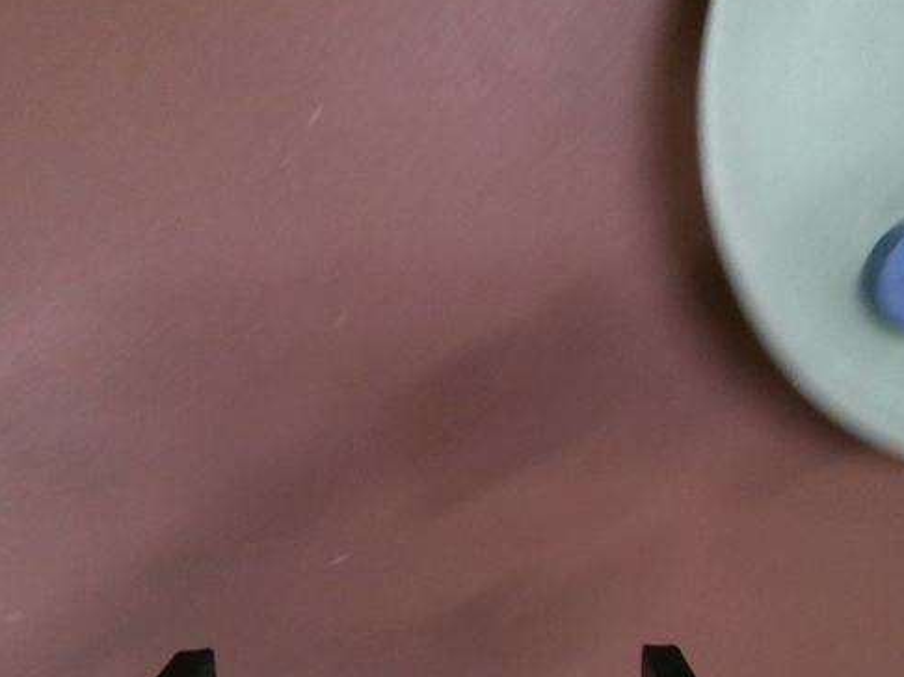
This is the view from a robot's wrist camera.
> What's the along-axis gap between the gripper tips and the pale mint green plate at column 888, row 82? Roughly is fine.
Around 3 centimeters forward.
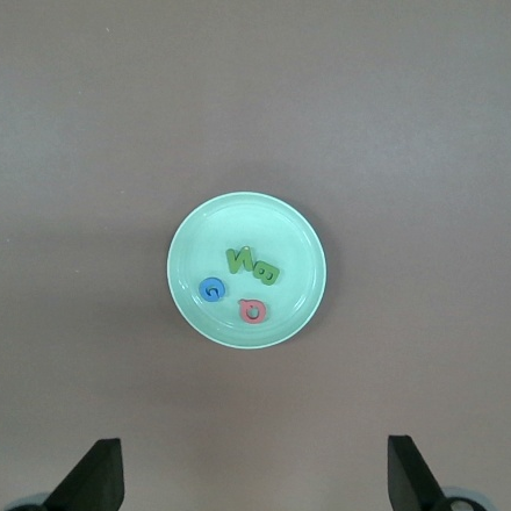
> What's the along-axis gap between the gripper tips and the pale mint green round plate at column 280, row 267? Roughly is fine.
Around 42 centimeters forward.
